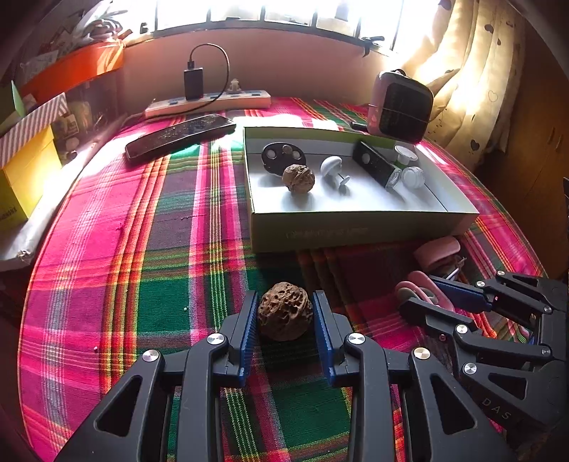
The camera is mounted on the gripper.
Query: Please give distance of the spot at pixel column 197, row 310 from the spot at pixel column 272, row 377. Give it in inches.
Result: 2.3 in
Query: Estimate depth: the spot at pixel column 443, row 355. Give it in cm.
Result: 11.0 cm
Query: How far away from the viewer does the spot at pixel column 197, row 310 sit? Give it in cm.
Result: 12.0 cm
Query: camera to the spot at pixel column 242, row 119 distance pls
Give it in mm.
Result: 321 mm
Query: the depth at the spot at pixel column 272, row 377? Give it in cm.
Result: 10.1 cm
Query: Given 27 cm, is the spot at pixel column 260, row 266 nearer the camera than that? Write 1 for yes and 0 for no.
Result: 1
